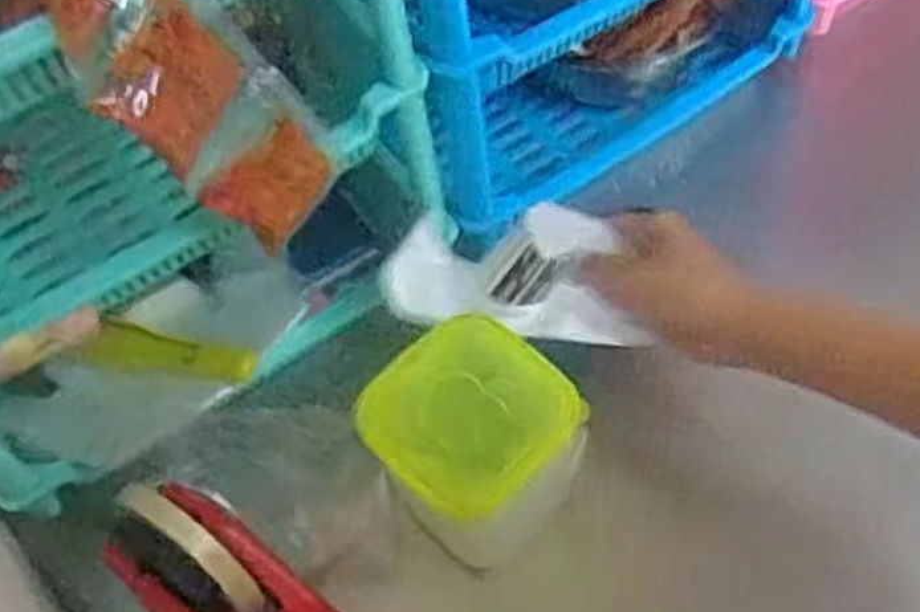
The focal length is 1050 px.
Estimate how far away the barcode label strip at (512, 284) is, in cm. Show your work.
Opposite edges: (387, 306), (642, 332)
True span ~ 14.3 cm
Span in pixels = sqrt((642 - 387)**2 + (332 - 306)**2) = 256 px
Depth = focal length * true span / span in pixels = 1050 * 14.3 / 256 = 58.7 cm
